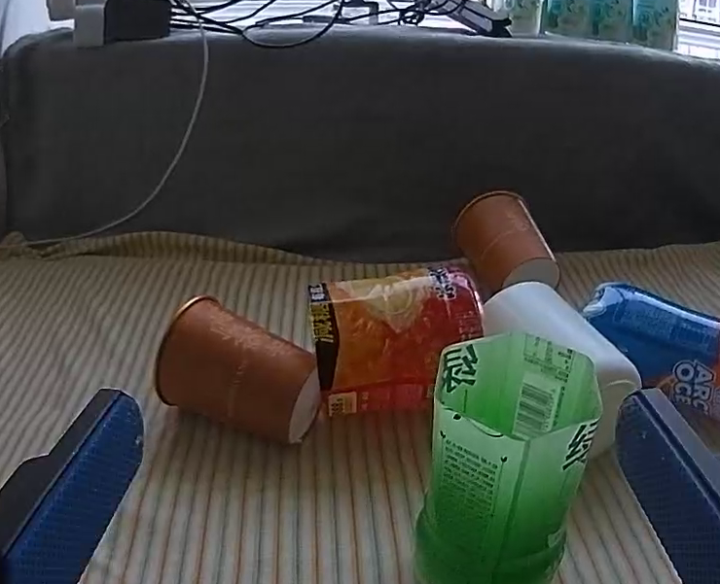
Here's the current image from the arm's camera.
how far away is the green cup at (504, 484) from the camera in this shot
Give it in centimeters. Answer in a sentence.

Looking through the camera, the green cup at (504, 484) is about 18.5 cm away.

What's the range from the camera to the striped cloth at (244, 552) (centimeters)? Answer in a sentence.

The striped cloth at (244, 552) is at a depth of 26.5 cm.

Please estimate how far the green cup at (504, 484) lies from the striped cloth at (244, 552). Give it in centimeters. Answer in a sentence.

The Euclidean distance from the green cup at (504, 484) to the striped cloth at (244, 552) measures 14.3 cm.

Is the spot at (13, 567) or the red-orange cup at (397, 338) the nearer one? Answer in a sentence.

Looking at the spot at (13, 567) and the red-orange cup at (397, 338), what sits nearer the lens is the spot at (13, 567).

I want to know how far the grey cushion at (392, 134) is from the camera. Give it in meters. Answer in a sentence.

The grey cushion at (392, 134) sits 0.528 m from the camera.

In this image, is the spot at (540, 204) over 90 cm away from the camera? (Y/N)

N

